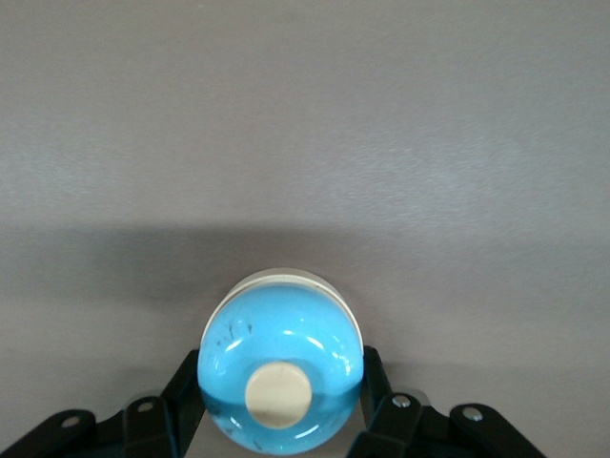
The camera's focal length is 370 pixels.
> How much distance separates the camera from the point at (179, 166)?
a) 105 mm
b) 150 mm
b)
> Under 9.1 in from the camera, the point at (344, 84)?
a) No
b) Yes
b)
